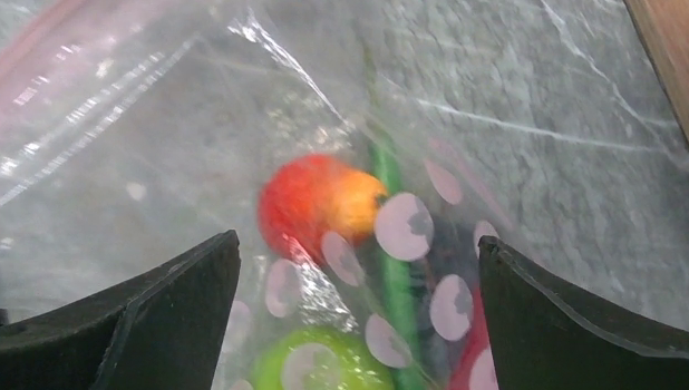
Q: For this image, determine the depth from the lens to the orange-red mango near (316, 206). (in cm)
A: It's roughly 22.2 cm from the lens.
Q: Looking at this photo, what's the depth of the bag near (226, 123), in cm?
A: It's about 27.4 cm away.
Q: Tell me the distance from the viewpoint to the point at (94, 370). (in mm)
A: 77 mm from the camera.
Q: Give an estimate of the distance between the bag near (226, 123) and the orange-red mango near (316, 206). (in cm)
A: 8.7 cm or so.
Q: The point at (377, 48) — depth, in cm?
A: It's 28.9 cm away.
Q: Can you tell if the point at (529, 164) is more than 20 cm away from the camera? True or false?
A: true
